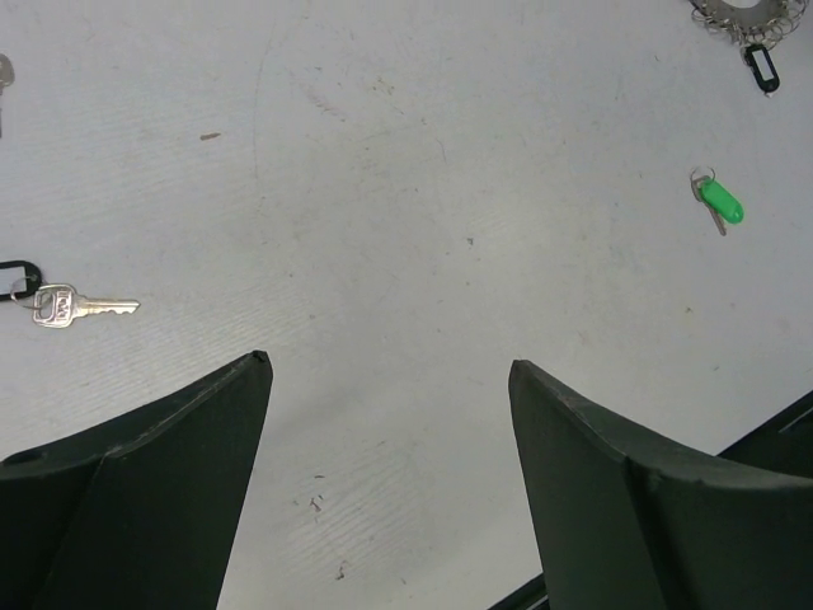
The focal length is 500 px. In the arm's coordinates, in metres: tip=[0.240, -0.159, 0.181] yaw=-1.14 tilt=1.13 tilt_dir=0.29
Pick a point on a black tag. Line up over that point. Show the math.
Black tag: at (27, 272)
Spot straight below the gripper: (322, 395)
Gap right in the image ≈ -0.167 m
Gap up in the image ≈ 0.063 m
Image right, in the arm's axes = (cos(yaw), sin(yaw)) = (cos(-1.14), sin(-1.14)) = (0.418, -0.909)
Image up, in the arm's axes = (-sin(yaw), cos(yaw)) = (0.909, 0.418)
Move = gap right × image right + gap up × image up = -0.167 × (0.418, -0.909) + 0.063 × (0.909, 0.418) = (-0.013, 0.178) m
New position = tip + move = (0.240, -0.159) + (-0.013, 0.178) = (0.227, 0.019) m
Length of the move = √((-0.013)² + 0.178²) = 0.178 m
Lined up before the move (within 0.02 m)? 0.178 ≥ 0.02, so no
